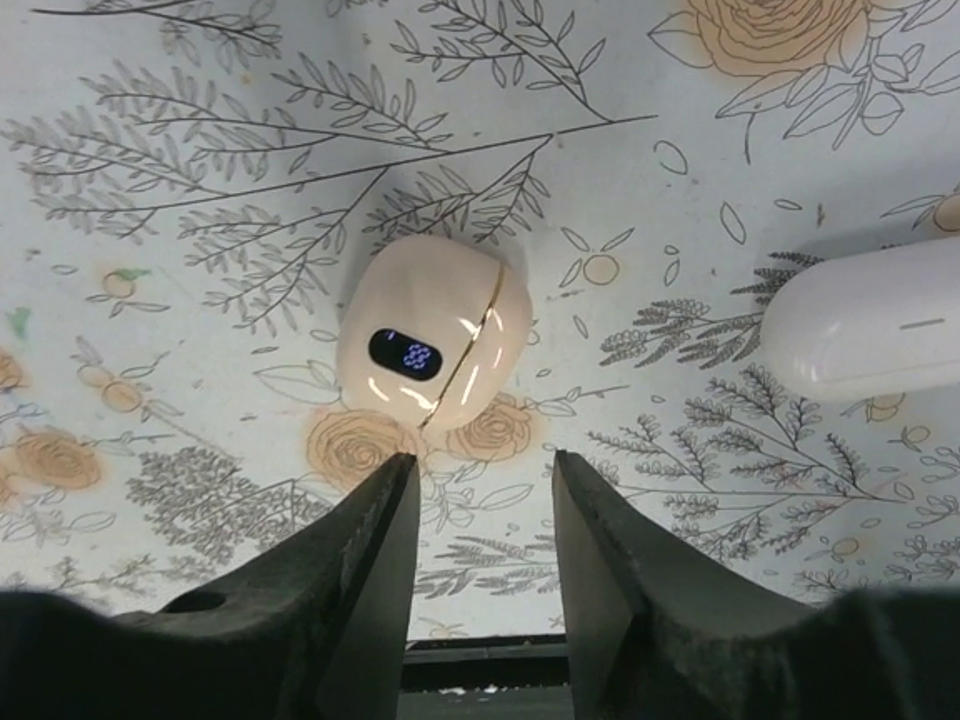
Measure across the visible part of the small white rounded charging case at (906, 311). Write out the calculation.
Actual span ≈ 3.6 cm
Opposite edges: (894, 249), (921, 386)
Span in the image = √((921 - 894)² + (386 - 249)²) = 140 px
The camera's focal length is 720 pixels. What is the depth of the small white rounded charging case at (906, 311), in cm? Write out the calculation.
Distance from the camera = focal length × actual span / span in the image = 720 × 3.6 / 140 = 18.5 cm
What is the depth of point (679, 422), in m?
0.223
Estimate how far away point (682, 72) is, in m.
0.160
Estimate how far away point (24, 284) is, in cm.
19.9
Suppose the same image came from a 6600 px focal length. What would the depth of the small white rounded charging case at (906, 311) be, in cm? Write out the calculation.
Distance from the camera = focal length × actual span / span in the image = 6600 × 3.6 / 140 = 169.7 cm
